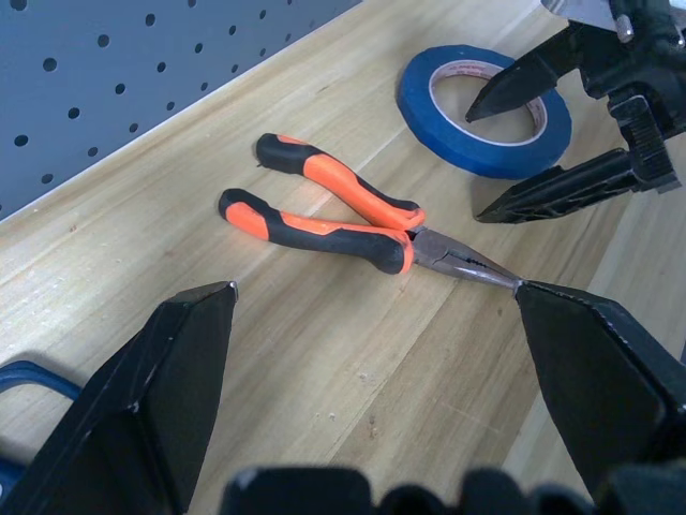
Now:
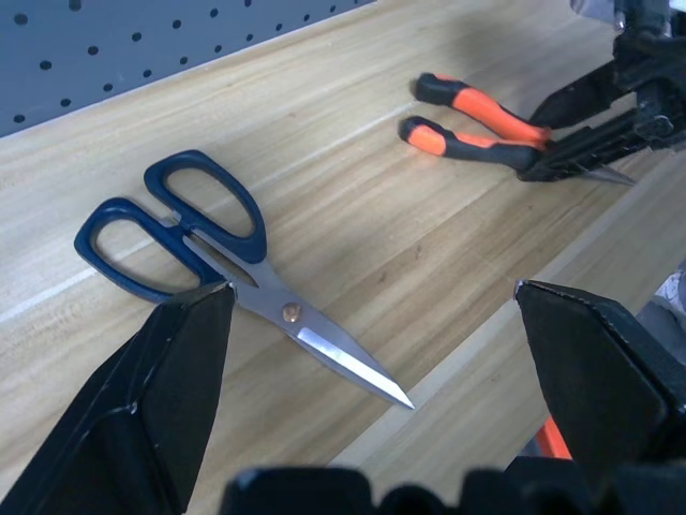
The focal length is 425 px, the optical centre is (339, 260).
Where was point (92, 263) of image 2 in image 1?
out of view
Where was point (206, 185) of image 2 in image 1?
[47, 406]
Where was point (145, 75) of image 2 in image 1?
out of view
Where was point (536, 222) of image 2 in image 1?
[511, 332]
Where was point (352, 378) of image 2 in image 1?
out of view
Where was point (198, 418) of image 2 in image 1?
on the gripper
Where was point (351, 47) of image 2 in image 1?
[235, 136]
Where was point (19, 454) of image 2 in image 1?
out of view
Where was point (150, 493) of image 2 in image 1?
on the gripper
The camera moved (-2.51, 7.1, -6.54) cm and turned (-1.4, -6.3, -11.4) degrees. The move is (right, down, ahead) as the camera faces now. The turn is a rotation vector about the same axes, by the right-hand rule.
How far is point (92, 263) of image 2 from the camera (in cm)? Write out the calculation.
Same point in image 1: out of view, so can't triangulate
Depth ≈ 19.7 cm
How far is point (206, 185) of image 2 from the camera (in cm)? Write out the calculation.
Same point in image 1: (47, 406)
Lens distortion: small
Corrected for the turn = (47, 406) rotated by (1.4, 6.3, 11.4) degrees = (93, 334)
Parallax in y = 334 − 185 = 149 px
Pixels from centre = 334 − 260 = 74 px
Depth = (focal length × move down − pixels from centre × move ahead) ÷ parallax = (425 × 7.1 − 74 × (-6.54)) ÷ 149 = (3017.5 − (-483.96)) ÷ 149 = 3501.46 ÷ 149 = 23.5 cm
